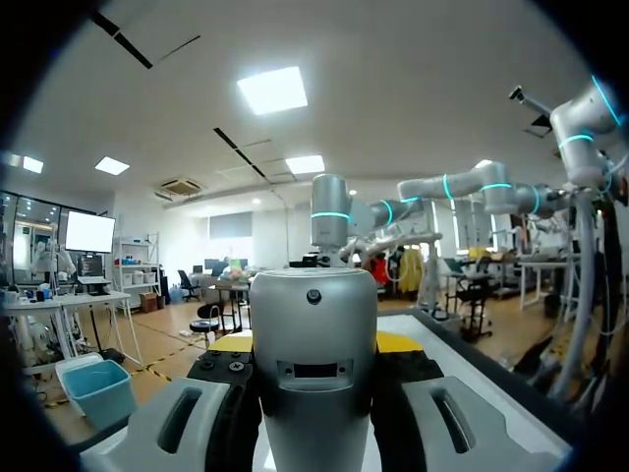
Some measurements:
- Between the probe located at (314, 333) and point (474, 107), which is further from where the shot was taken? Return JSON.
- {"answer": "point (474, 107)"}
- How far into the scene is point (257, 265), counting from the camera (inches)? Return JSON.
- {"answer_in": 205.7}
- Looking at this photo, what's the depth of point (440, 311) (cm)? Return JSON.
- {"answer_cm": 202.1}
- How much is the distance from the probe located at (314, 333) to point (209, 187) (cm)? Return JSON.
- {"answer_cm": 469.8}
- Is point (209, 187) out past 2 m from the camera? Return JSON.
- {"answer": true}
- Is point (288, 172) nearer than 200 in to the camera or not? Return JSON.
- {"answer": true}
